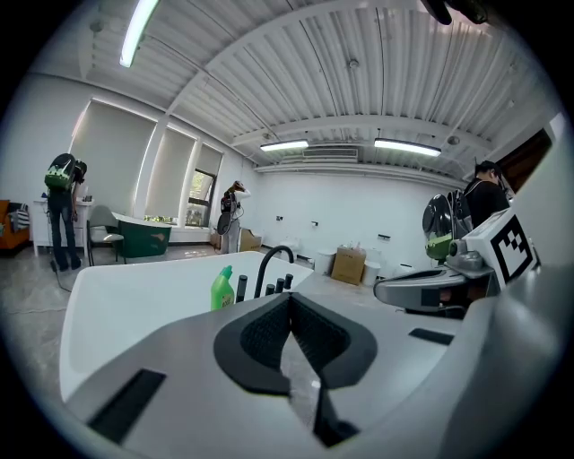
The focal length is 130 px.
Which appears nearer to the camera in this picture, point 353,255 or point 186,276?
point 186,276

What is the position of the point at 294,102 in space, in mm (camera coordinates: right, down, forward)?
(109, -2002, 1690)

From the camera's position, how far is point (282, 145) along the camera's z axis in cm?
255.4

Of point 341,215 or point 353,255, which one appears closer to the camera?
point 353,255

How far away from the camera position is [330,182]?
3.40 meters

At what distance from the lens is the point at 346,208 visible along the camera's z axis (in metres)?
3.20

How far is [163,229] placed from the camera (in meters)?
1.84

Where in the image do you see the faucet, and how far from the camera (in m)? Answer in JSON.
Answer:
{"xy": [262, 268], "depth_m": 0.502}

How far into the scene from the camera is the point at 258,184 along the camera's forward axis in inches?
174.51

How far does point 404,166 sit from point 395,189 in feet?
2.30

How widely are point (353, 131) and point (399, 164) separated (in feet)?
5.39

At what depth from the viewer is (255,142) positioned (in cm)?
312.9

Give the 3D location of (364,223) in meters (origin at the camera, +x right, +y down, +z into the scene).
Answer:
(1.845, -0.109, 2.996)

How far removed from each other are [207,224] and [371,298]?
4033 millimetres

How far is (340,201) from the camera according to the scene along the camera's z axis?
327.6 cm

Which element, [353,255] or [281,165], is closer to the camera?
[353,255]

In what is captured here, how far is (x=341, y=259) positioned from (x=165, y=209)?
3.80 meters

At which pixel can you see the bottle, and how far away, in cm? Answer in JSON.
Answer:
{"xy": [223, 288], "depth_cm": 33.3}

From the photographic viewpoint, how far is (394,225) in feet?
8.81
